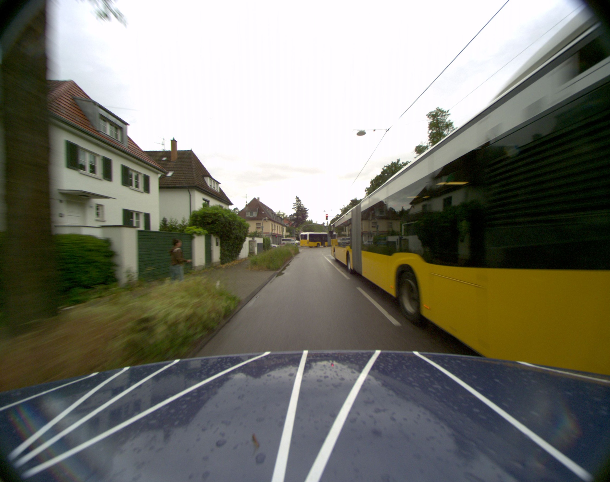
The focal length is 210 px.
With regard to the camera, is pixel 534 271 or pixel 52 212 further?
pixel 52 212

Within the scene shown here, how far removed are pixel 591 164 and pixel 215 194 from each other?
1108 inches

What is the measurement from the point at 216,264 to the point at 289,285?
665cm

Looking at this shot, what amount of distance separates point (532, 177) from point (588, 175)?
37 cm

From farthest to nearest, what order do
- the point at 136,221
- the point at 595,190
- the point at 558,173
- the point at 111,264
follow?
the point at 136,221, the point at 111,264, the point at 558,173, the point at 595,190

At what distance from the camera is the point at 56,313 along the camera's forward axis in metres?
4.68

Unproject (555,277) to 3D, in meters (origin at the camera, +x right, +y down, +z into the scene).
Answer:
(1.67, 0.23, 1.44)

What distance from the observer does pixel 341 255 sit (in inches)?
466

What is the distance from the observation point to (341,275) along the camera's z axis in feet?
32.8

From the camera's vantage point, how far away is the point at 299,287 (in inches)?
306

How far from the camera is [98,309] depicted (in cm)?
327

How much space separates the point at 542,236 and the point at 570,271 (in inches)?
12.8

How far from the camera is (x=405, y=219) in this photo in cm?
878

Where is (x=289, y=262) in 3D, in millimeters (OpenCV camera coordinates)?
(-1321, 1481, 16586)

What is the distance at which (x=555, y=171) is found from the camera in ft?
5.08

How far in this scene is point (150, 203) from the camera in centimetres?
1616

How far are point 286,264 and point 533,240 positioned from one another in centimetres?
1374

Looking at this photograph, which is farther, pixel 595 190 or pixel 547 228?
pixel 547 228

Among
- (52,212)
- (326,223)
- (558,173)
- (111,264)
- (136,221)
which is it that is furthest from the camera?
(326,223)

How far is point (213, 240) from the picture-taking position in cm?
1230

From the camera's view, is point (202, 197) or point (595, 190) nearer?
point (595, 190)

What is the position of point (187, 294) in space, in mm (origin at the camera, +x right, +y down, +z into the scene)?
(-2299, 982, 4143)

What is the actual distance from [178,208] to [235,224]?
41.1ft
